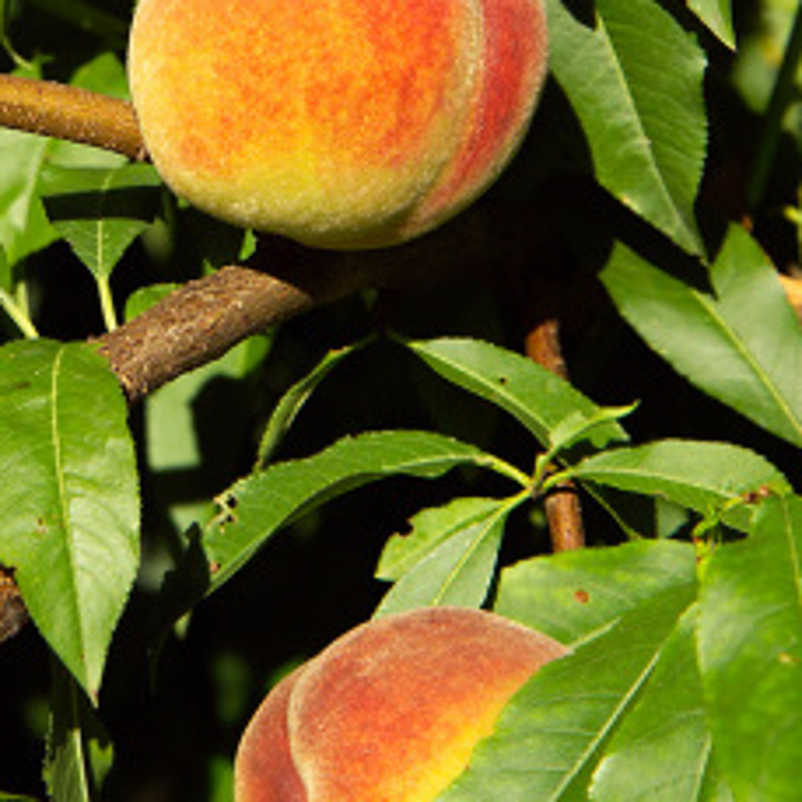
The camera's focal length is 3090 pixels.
Query: What's the camera's distance to the peach located at (x=337, y=54)?
Result: 20.1 inches
Query: So how far away from us is the brown branch located at (x=1, y=614) in this picture?
Result: 20.2 inches
